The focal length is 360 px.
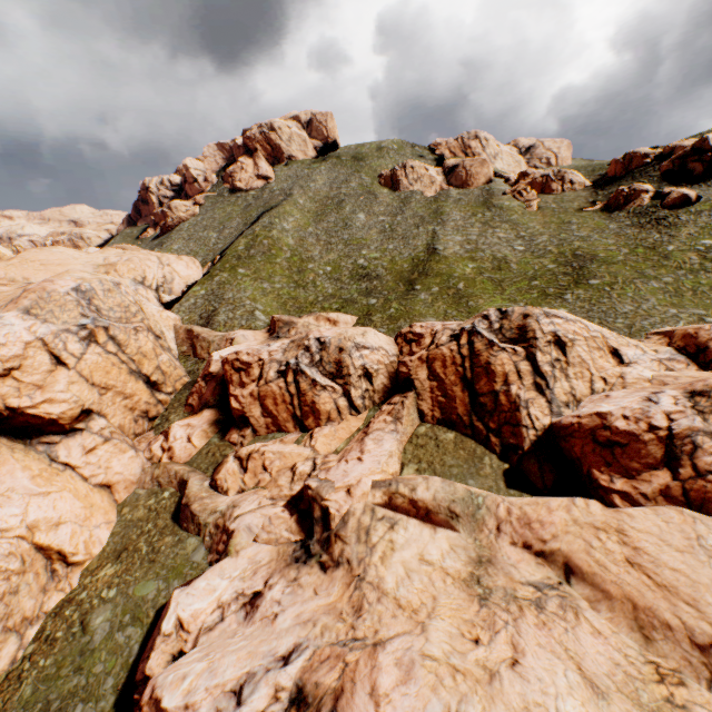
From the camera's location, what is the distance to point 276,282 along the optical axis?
58.4 m

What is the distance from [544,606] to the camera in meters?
15.9

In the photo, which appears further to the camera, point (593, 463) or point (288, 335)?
point (288, 335)

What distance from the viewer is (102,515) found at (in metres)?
28.2

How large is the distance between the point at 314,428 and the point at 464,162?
7115 centimetres

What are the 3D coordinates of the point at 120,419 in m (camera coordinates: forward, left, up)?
(34.44, 22.76, -6.19)

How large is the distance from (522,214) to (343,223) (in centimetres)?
3323

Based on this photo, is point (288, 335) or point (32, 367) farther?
point (288, 335)

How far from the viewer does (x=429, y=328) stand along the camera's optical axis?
34.5 m

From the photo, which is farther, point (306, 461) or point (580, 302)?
point (580, 302)

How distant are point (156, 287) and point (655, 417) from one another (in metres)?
59.0

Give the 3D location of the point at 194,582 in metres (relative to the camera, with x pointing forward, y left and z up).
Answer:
(21.06, 9.58, -13.39)

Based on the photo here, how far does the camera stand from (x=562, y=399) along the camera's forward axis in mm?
25938

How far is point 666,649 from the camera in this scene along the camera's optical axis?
1405 cm

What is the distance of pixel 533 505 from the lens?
68.7 ft

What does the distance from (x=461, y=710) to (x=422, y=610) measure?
4651 millimetres

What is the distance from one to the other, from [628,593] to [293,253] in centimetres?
6138

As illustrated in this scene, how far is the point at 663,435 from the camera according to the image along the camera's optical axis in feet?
64.7

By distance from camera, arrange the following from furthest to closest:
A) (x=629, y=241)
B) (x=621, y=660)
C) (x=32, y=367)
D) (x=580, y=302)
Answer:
1. (x=629, y=241)
2. (x=580, y=302)
3. (x=32, y=367)
4. (x=621, y=660)

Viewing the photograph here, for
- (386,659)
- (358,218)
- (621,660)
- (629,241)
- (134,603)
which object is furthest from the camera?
(358,218)

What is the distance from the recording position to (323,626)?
15.8 m

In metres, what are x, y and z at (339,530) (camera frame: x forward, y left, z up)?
(20.64, 0.94, -10.09)

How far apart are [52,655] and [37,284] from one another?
31128mm
